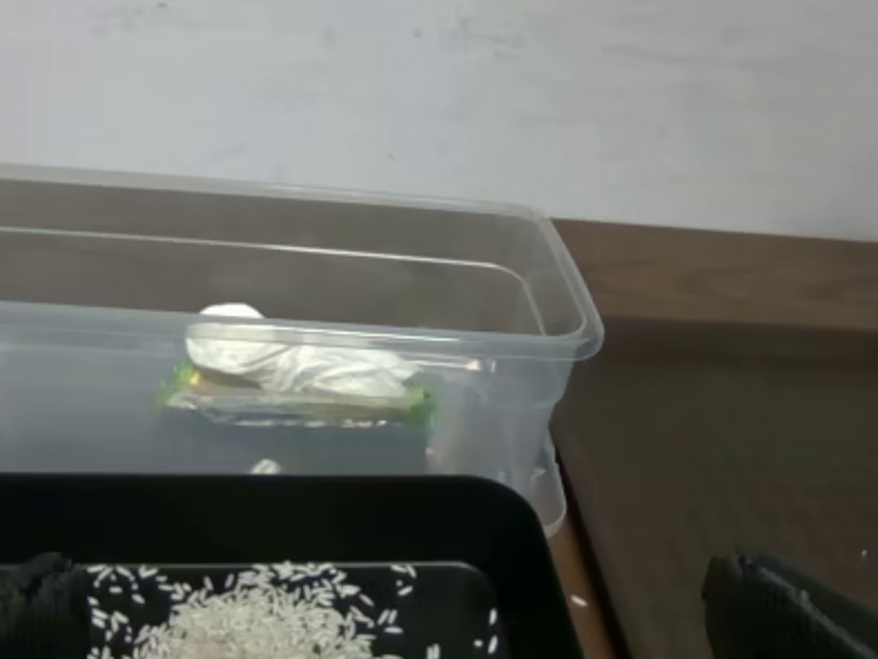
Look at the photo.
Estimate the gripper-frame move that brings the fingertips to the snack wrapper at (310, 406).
It's 0.032 m to the left, 0.074 m down and 0.165 m forward in the gripper's frame.
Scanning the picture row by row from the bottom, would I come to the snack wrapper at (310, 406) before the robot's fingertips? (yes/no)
No.
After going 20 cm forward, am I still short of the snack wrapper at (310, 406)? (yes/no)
no
